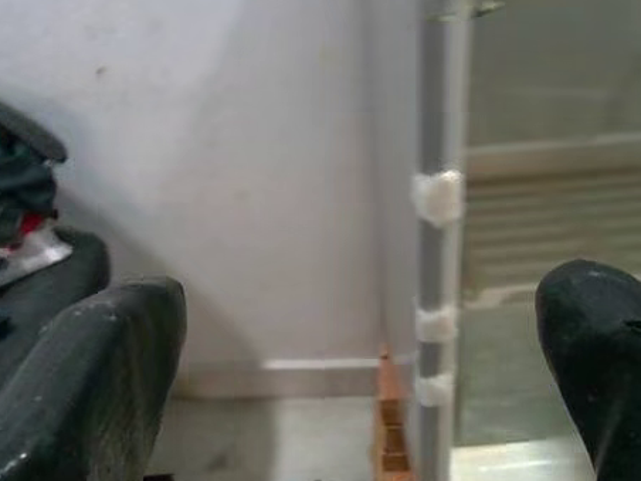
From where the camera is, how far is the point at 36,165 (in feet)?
2.588

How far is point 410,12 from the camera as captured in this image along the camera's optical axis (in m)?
0.406

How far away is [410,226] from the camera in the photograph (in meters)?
0.505

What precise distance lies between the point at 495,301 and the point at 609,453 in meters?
0.536

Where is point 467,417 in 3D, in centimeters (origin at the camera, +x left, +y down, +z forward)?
(-18.0, 21.7, 69.3)

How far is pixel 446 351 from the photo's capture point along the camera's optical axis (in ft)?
1.717

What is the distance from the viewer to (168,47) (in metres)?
0.862

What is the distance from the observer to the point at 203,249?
3.306 feet

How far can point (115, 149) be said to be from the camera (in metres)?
0.937

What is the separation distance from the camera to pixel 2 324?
2.190 ft

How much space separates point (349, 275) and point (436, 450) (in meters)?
0.457

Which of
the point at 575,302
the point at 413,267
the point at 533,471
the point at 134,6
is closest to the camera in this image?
the point at 575,302

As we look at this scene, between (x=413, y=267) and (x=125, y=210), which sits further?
(x=125, y=210)

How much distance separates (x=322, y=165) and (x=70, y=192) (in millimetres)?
426

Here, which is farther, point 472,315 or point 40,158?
point 40,158

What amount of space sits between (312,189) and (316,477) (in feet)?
1.621

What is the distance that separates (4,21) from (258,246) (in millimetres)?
501

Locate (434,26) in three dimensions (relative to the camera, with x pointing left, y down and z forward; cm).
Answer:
(-7.6, -14.1, 38.8)

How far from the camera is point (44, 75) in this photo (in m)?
0.892

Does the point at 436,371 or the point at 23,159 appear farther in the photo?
the point at 23,159

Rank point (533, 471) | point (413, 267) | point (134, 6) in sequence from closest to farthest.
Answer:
point (413, 267)
point (533, 471)
point (134, 6)

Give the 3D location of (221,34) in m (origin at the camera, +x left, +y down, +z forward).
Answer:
(0.141, -0.295, 0.850)

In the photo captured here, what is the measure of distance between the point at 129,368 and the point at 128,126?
2.983 ft
